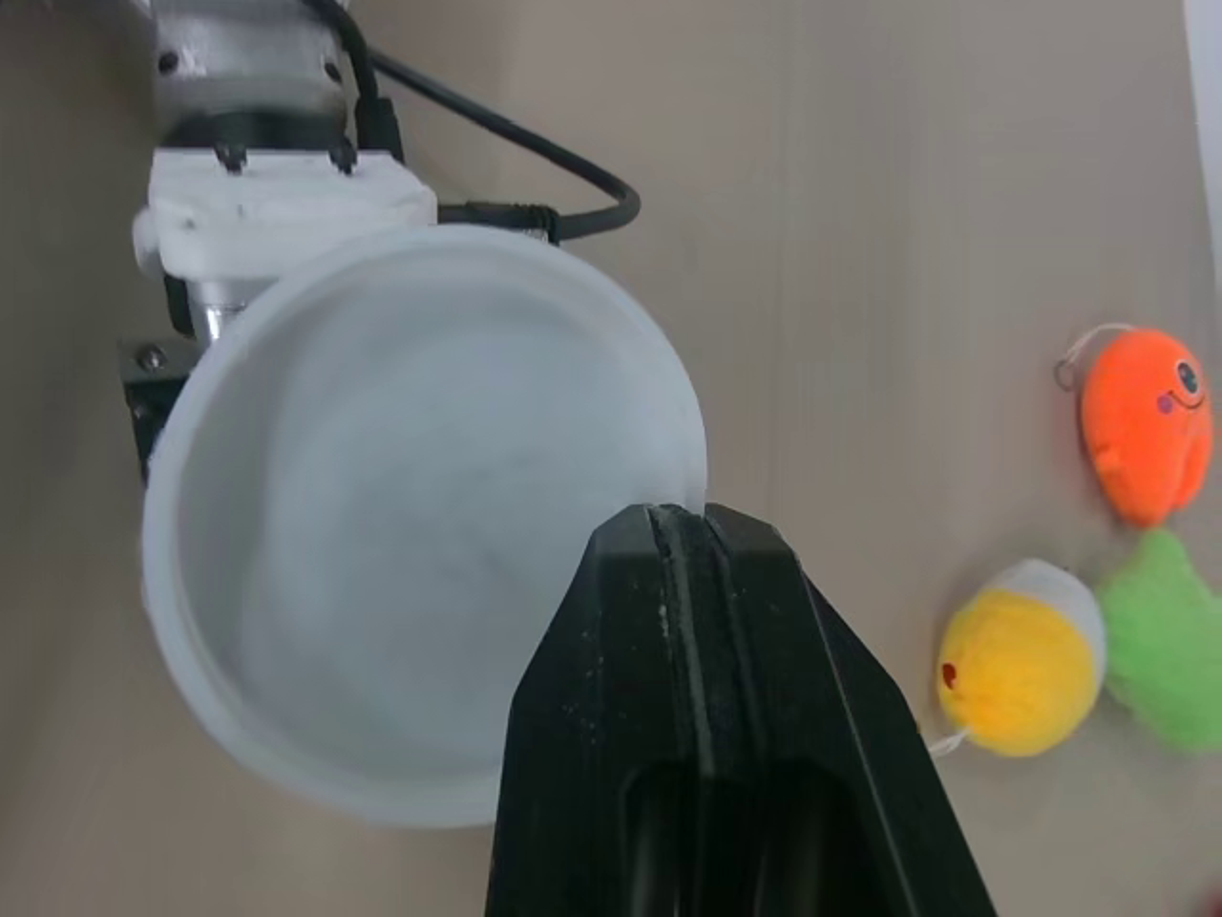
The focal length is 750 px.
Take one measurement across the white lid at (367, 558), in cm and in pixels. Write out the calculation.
Actual size ≈ 6.8 cm
Edges: (235, 755), (570, 257)
Size in pixels = √((570 − 235)² + (755 − 257)²) = 600 px
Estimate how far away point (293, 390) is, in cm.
8.9
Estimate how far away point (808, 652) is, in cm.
6.5
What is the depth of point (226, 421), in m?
0.08
